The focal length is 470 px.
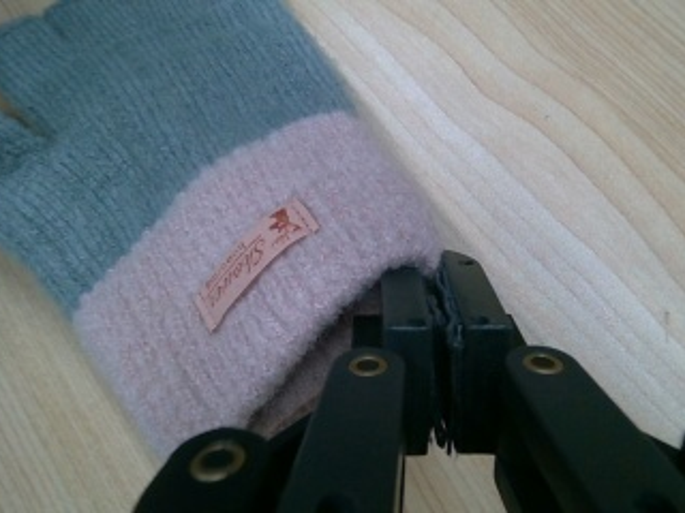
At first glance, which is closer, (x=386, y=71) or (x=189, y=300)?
(x=189, y=300)

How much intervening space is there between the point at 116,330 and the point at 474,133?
0.409 ft

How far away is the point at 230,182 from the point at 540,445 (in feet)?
0.37

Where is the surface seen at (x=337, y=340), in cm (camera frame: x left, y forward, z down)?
(0.1, 11.9, 2.1)

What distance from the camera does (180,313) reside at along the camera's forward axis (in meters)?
0.12

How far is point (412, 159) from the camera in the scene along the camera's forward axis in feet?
0.51

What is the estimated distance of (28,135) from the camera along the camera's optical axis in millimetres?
155

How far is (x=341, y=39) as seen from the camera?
170 mm

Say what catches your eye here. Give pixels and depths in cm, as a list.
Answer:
- glove (168, 182): 14.7 cm
- small pink label (255, 261): 11.8 cm

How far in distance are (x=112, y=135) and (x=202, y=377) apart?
0.09 m

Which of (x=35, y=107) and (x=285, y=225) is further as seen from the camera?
(x=35, y=107)

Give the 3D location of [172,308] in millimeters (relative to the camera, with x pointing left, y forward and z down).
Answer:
(44, 126, 14)

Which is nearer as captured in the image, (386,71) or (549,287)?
(549,287)

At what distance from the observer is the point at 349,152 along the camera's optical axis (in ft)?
0.45

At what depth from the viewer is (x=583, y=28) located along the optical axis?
0.535 feet

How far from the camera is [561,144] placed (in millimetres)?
152

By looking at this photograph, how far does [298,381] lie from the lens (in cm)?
11.8

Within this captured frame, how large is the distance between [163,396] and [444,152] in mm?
111
